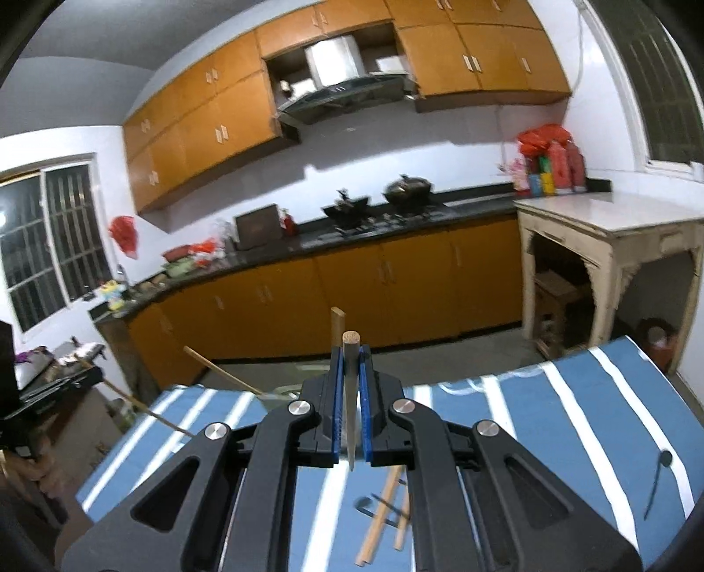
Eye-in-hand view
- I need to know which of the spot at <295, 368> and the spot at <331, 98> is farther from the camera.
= spot at <295, 368>
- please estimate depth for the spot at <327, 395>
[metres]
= 0.09
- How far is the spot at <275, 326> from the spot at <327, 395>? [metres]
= 1.73
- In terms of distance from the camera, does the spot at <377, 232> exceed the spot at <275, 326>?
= Nope
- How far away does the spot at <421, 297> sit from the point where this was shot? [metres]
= 1.49
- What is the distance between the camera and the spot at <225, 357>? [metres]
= 1.95
